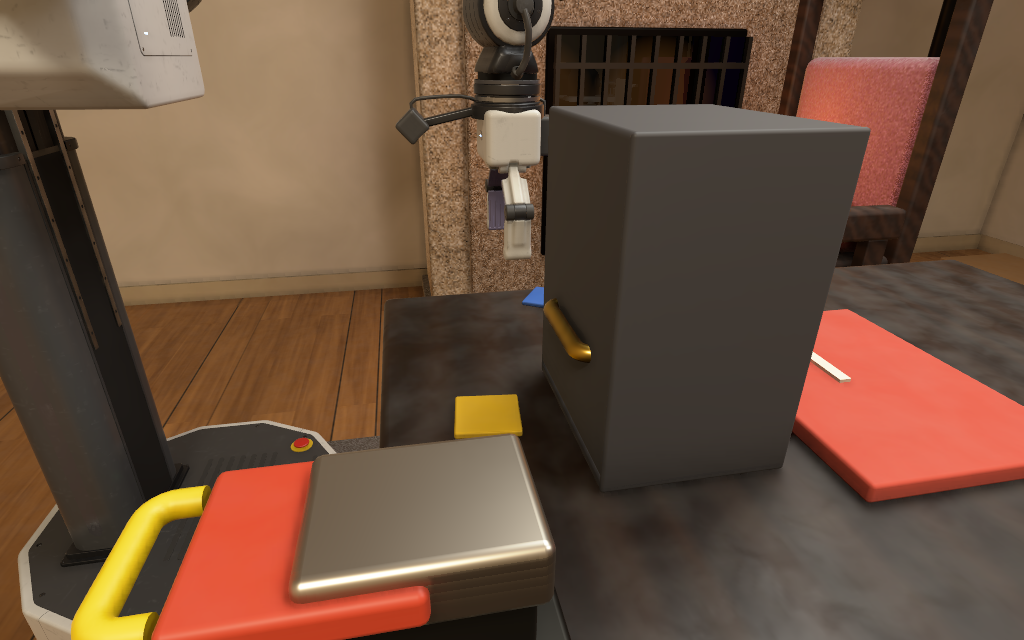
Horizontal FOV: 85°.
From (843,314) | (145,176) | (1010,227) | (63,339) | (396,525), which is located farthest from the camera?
(1010,227)

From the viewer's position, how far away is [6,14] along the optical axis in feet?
1.967

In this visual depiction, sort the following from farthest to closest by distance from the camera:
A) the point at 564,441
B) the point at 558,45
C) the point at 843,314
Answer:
the point at 558,45, the point at 843,314, the point at 564,441

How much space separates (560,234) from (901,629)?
0.958ft

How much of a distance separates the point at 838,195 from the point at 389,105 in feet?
8.028

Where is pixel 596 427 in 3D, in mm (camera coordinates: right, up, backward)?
(53, -68, -353)

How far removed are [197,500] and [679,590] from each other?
23.5cm

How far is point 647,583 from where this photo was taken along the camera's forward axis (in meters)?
0.296

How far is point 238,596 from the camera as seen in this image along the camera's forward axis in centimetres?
18.2

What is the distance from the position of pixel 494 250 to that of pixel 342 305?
31.04 inches

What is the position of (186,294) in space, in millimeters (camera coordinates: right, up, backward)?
(-1526, 120, -2621)

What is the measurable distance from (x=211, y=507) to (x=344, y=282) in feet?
8.640

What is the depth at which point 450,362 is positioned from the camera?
0.509m

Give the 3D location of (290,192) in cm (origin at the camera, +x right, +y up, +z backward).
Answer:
(-100.6, 57.9, -253.9)

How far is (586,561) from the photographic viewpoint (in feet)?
1.012

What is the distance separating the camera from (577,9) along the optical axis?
203.0 centimetres

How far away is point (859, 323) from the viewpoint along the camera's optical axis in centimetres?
55.2

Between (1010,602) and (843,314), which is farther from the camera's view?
(843,314)

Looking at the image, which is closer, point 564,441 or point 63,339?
point 564,441

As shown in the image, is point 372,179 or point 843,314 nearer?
point 843,314

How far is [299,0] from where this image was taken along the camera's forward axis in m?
2.242

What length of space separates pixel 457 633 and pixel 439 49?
7.045 ft

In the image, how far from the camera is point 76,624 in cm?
17.6
